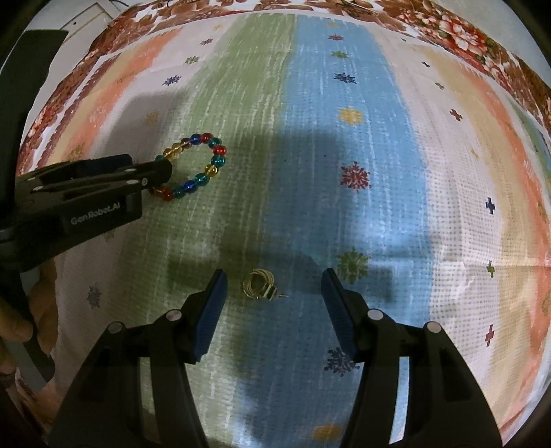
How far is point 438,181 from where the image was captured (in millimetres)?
129

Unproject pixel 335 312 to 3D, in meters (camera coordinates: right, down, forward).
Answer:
(0.028, 0.041, 0.089)

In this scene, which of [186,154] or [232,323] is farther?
[186,154]

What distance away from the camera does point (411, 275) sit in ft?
0.366

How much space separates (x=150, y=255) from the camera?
12.9 cm

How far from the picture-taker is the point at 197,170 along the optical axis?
146 millimetres

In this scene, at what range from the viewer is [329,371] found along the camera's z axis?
0.326ft

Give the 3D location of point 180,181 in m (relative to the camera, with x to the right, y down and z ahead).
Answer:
(-0.071, -0.031, 0.145)

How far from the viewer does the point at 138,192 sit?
0.087 meters

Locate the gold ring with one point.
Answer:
[260, 286]

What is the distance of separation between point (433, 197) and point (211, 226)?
162mm

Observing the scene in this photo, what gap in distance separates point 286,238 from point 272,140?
75mm

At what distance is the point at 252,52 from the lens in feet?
0.632

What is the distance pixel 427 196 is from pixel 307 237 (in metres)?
0.098

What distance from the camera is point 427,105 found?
0.508 feet

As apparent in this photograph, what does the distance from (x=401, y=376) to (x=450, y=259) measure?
0.088m

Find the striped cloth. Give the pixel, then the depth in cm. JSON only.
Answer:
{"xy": [344, 214], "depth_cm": 12.8}

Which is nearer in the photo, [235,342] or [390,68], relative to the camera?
[235,342]

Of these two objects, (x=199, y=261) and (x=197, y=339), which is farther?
(x=199, y=261)
